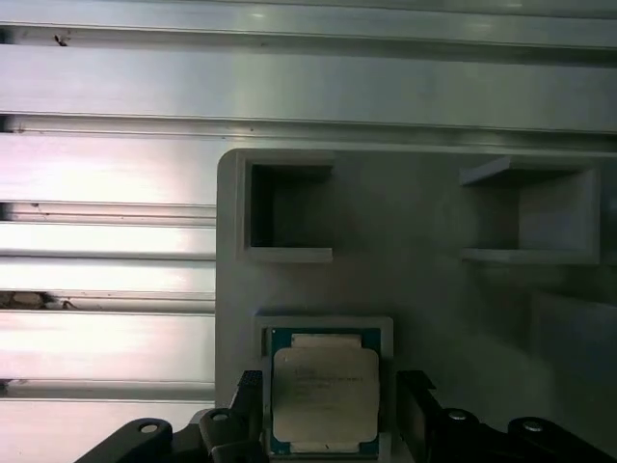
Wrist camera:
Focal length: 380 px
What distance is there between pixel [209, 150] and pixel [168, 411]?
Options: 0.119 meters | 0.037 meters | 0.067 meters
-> 0.119 meters
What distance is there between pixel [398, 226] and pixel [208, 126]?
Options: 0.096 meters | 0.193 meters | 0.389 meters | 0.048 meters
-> 0.096 meters
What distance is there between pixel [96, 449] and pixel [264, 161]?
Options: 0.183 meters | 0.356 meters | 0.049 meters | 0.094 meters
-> 0.094 meters
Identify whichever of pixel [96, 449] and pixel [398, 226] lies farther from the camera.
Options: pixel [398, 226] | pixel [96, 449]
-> pixel [398, 226]
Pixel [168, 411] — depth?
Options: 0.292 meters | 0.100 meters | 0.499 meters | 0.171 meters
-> 0.171 meters
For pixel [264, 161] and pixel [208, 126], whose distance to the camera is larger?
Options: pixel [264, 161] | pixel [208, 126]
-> pixel [208, 126]
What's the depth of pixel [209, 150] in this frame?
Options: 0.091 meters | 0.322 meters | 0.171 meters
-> 0.171 meters
